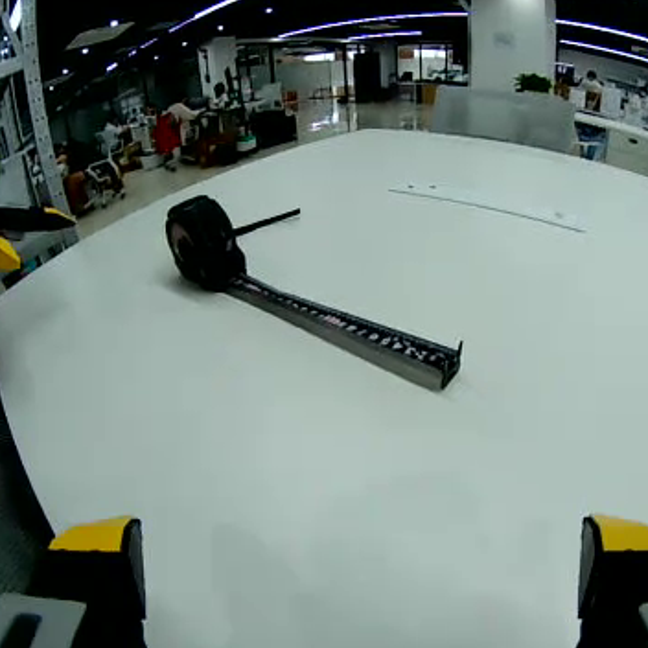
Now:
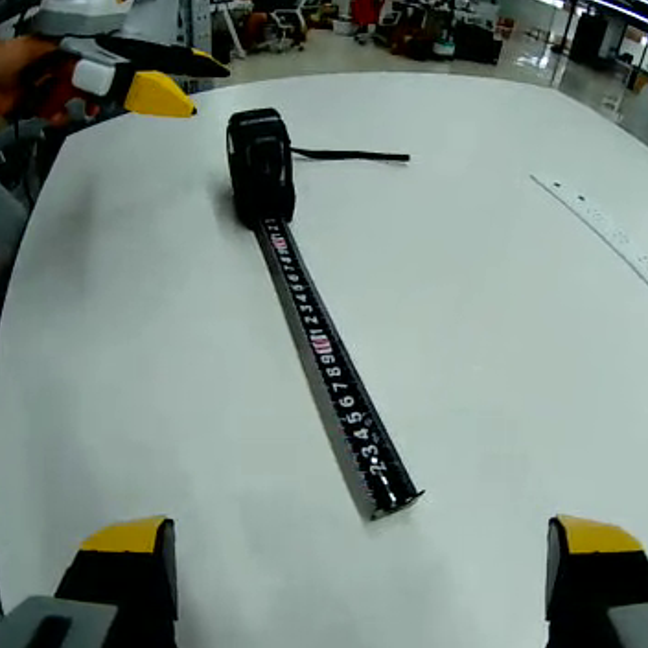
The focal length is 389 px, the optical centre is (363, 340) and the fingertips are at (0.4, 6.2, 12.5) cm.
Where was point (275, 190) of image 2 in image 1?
[227, 256]
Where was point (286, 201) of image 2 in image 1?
[239, 261]
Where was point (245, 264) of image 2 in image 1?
[232, 314]
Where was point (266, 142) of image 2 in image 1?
[214, 215]
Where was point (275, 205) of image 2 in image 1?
[231, 267]
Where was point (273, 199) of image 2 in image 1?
[228, 264]
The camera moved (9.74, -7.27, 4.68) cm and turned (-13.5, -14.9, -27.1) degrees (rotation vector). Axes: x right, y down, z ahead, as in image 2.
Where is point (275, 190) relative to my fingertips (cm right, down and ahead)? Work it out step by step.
Same point in image 1: (227, 256)
Lens distortion: small
Corrected for the turn = (227, 256) rotated by (13.5, 14.9, 27.1) degrees = (400, 128)
Disparity in x = 400 - 275 = 125 px
Pixels from centre = 400 - 363 = 37 px
Depth = (focal length × move right - pixels from centre × move ahead) / disparity = (389 × 9.74 - 37 × 4.68) / 125 = (3788.86 - 173.16) / 125 = 3615.7 / 125 = 28.9 cm
Right of the camera ≈ -7.0 cm
Down from the camera ≈ -12.0 cm
From the fingertips = (right, down, depth) - fingertips = (-7.0, -12.0, 28.9) - (0.4, 6.2, 12.5) = (-7.4, -18.2, 16.4) cm
Would the fingertips close on that exact spot? no
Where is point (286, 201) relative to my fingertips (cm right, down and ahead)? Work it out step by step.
Same point in image 1: (239, 261)
Lens distortion: small
Corrected for the turn = (239, 261) rotated by (13.5, 14.9, 27.1) degrees = (408, 138)
Disparity in x = 408 - 286 = 122 px
Pixels from centre = 408 - 363 = 45 px
Depth = (focal length × move right - pixels from centre × move ahead) / disparity = (389 × 9.74 - 45 × 4.68) / 122 = (3788.86 - 210.6) / 122 = 3578.26 / 122 = 29.3 cm
Right of the camera ≈ -6.1 cm
Down from the camera ≈ -11.1 cm
From the fingertips = (right, down, depth) - fingertips = (-6.1, -11.1, 29.3) - (0.4, 6.2, 12.5) = (-6.5, -17.3, 16.8) cm
Would the fingertips close on that exact spot? no
